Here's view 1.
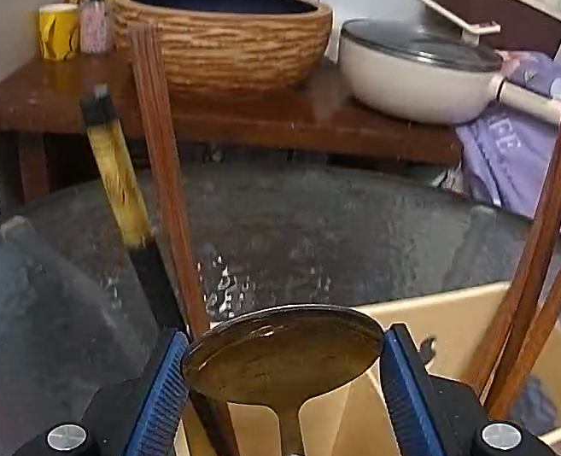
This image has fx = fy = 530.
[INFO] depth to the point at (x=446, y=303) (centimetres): 18.8
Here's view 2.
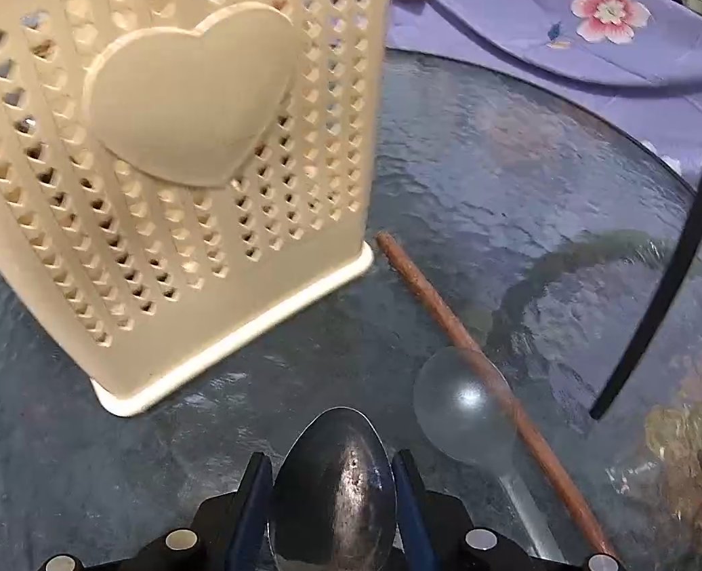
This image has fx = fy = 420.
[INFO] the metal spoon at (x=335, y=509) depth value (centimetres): 10.1
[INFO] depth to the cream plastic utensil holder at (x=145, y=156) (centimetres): 9.0
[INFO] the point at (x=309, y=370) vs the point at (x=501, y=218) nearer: point at (x=309, y=370)
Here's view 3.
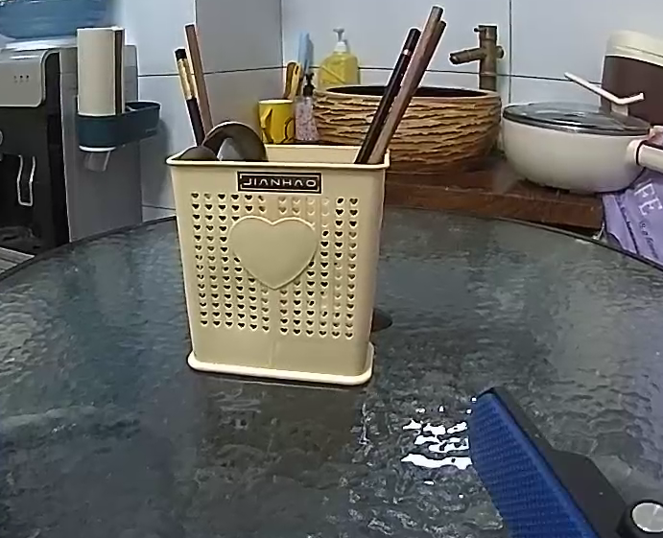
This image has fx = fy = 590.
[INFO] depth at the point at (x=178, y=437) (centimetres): 34.8
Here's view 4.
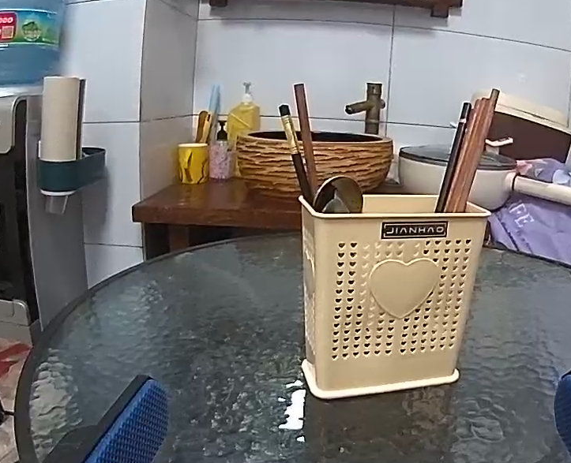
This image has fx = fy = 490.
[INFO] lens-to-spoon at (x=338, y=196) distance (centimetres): 38.9
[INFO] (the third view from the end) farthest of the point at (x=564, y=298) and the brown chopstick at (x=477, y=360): point at (x=564, y=298)
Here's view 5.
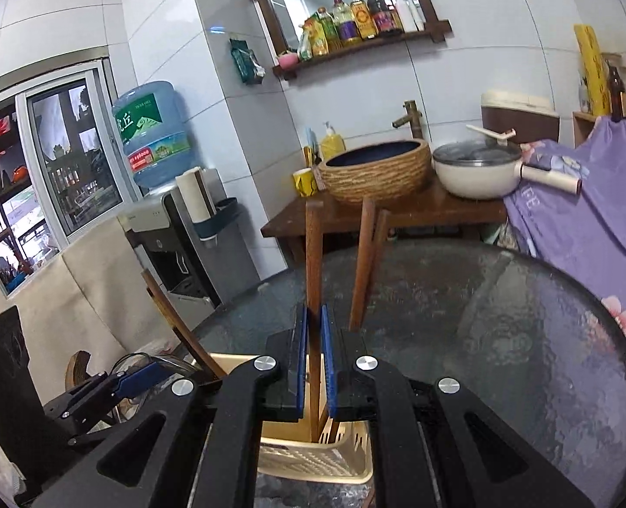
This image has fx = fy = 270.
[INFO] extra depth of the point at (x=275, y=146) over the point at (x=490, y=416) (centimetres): 97.1
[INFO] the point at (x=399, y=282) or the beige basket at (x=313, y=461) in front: beige basket at (x=313, y=461)
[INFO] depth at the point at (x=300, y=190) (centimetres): 111.5
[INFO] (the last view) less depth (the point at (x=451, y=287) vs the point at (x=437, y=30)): point at (x=451, y=287)
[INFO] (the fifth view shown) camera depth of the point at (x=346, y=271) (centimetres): 55.2
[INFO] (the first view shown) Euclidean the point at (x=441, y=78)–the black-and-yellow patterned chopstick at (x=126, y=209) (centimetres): 70.1
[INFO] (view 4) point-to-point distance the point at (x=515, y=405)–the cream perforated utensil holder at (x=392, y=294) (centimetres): 14.7
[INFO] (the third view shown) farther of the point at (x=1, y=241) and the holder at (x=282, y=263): point at (x=1, y=241)
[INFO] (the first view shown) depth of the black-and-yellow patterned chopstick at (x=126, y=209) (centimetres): 13.0
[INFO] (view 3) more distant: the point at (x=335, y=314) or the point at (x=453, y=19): point at (x=453, y=19)
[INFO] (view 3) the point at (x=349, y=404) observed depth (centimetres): 39.1
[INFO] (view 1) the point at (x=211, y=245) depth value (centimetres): 47.6
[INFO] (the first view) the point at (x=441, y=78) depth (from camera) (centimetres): 73.5
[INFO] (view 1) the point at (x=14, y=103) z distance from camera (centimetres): 73.8
